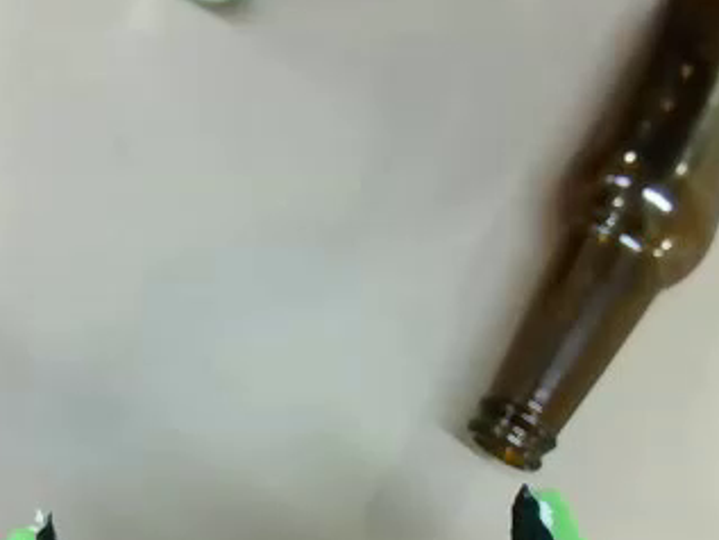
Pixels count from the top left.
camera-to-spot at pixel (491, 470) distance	25.2 cm.
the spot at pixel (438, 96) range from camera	26.9 cm.
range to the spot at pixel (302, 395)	24.1 cm.
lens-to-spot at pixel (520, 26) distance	28.2 cm.
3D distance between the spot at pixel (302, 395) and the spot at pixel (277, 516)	3.6 cm.
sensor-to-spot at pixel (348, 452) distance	24.2 cm.
